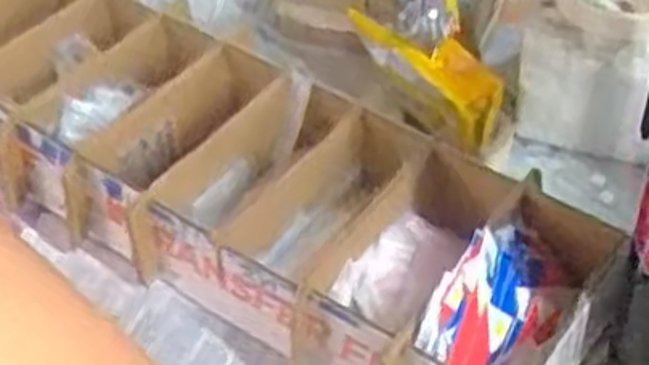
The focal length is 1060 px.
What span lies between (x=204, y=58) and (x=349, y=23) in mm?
123

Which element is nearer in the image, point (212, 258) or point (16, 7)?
point (212, 258)

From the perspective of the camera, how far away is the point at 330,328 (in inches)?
24.90

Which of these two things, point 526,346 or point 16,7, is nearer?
point 526,346

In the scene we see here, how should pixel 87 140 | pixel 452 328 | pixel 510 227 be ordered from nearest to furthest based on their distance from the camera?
1. pixel 452 328
2. pixel 510 227
3. pixel 87 140

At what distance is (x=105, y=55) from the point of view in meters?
0.88

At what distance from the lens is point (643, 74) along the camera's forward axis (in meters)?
0.74

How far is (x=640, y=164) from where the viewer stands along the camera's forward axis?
0.80 m

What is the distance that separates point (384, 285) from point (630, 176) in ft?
0.81

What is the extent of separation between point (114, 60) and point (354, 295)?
317 mm

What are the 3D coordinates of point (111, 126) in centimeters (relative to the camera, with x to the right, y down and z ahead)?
(-15.2, -4.1, 78.4)

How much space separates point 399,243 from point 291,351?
99 mm

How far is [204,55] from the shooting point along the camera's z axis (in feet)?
2.67

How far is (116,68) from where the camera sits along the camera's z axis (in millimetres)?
866

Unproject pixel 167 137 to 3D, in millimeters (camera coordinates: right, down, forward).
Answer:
(-110, -32, 766)

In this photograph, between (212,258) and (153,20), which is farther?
(153,20)

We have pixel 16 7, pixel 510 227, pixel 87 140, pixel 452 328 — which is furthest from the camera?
pixel 16 7

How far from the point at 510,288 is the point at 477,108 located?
0.643ft

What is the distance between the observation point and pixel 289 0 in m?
0.92

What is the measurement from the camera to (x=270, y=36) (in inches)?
37.94

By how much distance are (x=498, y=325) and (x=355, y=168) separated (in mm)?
192

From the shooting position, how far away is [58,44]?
876mm

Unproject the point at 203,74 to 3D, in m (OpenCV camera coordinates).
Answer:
(-0.091, -0.082, 0.818)
